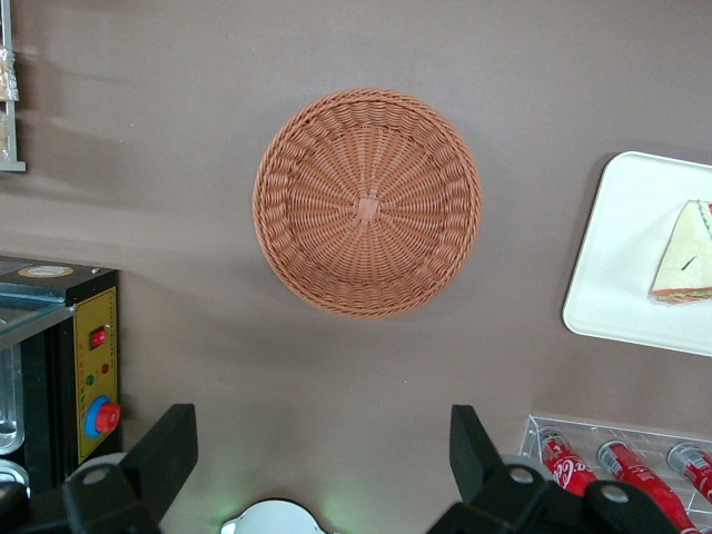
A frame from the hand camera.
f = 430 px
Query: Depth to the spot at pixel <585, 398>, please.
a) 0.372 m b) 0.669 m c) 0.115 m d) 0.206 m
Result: b
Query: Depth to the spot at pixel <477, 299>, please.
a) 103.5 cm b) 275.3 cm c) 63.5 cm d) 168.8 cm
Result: c
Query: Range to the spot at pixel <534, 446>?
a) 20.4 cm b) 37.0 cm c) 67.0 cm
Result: c
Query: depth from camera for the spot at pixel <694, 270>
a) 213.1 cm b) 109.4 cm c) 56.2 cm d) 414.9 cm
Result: c
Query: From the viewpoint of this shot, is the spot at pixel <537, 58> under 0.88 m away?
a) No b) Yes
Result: b
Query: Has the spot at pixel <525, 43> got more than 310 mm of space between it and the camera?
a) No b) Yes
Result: b
